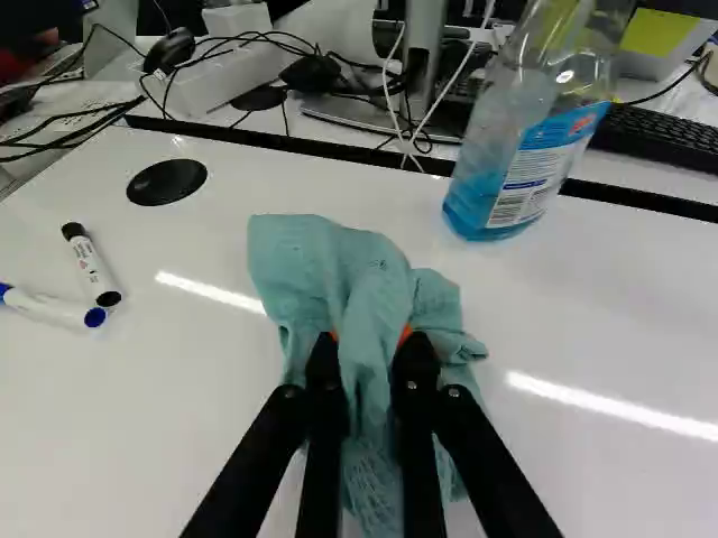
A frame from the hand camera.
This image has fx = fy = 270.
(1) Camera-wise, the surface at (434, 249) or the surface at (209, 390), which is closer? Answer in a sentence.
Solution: Of the surface at (209, 390) and the surface at (434, 249), the one nearer the lens is the surface at (209, 390).
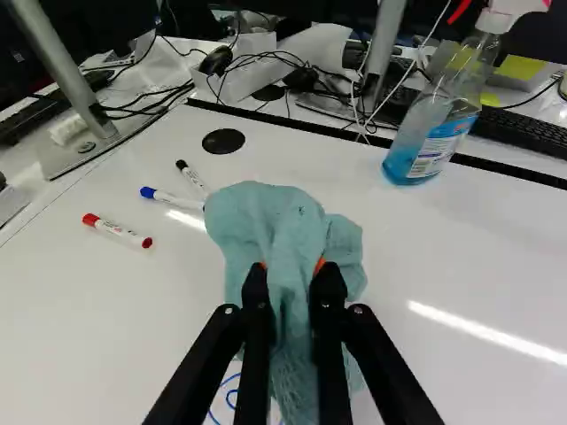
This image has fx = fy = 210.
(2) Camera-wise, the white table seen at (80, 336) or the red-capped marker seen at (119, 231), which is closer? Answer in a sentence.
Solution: Of the red-capped marker seen at (119, 231) and the white table seen at (80, 336), the one nearer the lens is the white table.
